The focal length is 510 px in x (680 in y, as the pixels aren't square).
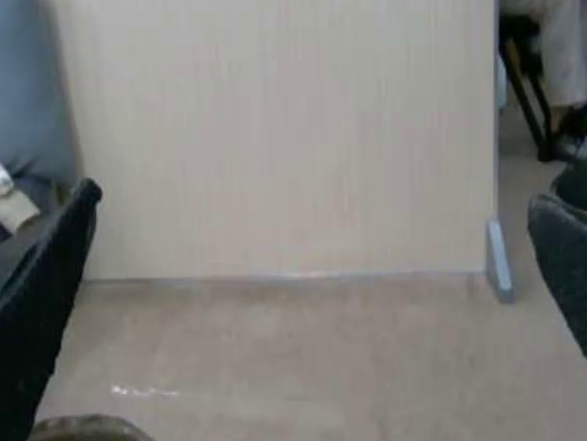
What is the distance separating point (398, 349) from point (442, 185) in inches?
13.96

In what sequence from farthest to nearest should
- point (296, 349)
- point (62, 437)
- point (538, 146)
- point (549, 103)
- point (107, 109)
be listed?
point (538, 146), point (549, 103), point (107, 109), point (296, 349), point (62, 437)

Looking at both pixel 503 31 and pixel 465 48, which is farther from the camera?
pixel 503 31

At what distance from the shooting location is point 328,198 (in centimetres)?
127.9

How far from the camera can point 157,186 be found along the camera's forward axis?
1.35 metres

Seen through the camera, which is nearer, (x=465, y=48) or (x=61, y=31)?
(x=465, y=48)

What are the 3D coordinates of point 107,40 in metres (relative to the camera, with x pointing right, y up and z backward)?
(-0.476, 0.346, -1.279)

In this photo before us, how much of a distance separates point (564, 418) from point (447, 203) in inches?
19.70

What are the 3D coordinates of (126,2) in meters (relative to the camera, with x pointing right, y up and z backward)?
(-0.418, 0.408, -1.250)

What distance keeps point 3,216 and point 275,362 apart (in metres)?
0.68

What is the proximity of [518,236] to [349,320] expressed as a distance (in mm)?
573

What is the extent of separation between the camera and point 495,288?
3.826 ft

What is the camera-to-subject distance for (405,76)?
46.50 inches

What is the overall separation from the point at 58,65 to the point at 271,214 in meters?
0.64

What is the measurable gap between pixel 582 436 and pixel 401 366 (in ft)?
1.01

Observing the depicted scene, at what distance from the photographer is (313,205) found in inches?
50.77

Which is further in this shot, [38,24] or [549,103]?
[549,103]

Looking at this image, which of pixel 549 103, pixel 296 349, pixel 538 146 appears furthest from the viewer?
pixel 538 146

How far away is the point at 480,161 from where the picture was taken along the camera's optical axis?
1.20 metres

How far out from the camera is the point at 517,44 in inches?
72.99

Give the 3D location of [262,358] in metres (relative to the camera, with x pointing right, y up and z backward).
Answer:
(-0.066, -0.213, -1.052)

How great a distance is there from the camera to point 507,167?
192.6 centimetres

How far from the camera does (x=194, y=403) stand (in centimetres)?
95.7
